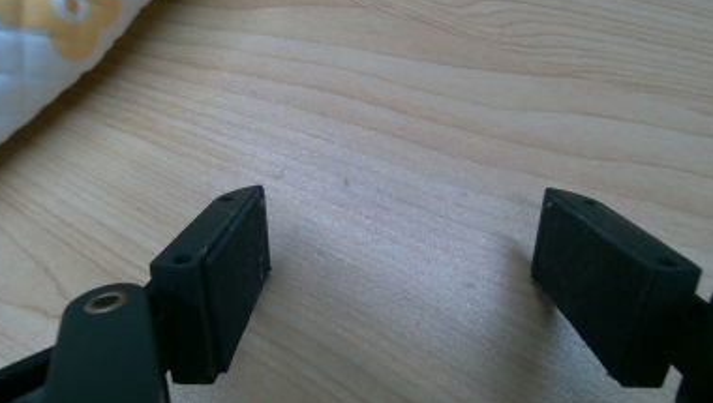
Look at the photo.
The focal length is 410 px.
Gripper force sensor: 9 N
Q: For this image, determine the depth of the point at column 259, row 278.
A: 0.094 m, roughly.
Q: If I'm looking through this camera, how far away is the point at column 149, row 40?
A: The depth is 0.146 m.
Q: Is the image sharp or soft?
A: The image looks slightly soft and grainy.
Q: Figure out whether the point at column 635, row 383 or the point at column 661, row 227 is nearer the camera.
A: The nearer one is the point at column 635, row 383.
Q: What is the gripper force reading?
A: The gripper force reading is 9 N.
Q: Looking at this photo, what's the depth of the flowered cloth near column 36, row 40?
A: About 0.114 m from the camera.
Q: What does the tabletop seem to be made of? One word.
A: Wood
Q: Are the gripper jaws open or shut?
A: Wide open
